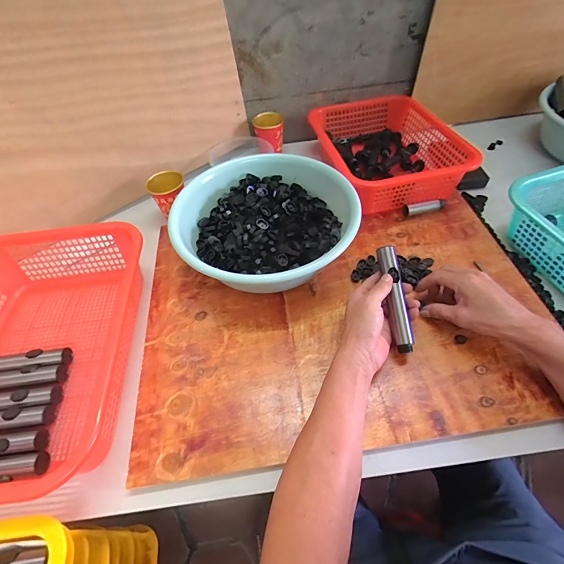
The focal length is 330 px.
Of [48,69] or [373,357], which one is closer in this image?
[373,357]

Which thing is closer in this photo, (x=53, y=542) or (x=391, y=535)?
(x=53, y=542)

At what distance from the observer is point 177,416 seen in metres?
0.427

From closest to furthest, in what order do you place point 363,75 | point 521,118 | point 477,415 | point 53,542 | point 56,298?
1. point 53,542
2. point 477,415
3. point 56,298
4. point 363,75
5. point 521,118

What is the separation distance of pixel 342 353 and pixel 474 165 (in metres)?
0.426

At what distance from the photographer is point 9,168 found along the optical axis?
546 mm

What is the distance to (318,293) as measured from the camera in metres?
0.536

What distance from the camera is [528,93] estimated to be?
2.649 ft

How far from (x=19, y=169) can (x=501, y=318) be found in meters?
0.778

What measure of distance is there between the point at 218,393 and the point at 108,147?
0.506m

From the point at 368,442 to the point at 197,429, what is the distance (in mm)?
215

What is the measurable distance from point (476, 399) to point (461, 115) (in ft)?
2.539

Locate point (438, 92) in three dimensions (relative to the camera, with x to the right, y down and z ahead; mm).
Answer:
(377, -455, 784)

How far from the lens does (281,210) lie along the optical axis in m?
0.586

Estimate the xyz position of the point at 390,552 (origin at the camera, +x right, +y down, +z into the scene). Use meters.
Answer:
(0.151, 0.377, 0.453)

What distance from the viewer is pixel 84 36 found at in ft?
1.706

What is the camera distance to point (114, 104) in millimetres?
592

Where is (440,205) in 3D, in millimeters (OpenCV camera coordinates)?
(302, -146, 623)

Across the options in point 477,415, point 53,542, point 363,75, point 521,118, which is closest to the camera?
point 53,542

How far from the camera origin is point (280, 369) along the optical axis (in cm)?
46.4

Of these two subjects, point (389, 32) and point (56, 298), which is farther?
point (389, 32)

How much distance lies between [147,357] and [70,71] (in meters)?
0.477

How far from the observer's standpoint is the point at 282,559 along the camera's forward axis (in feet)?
0.949
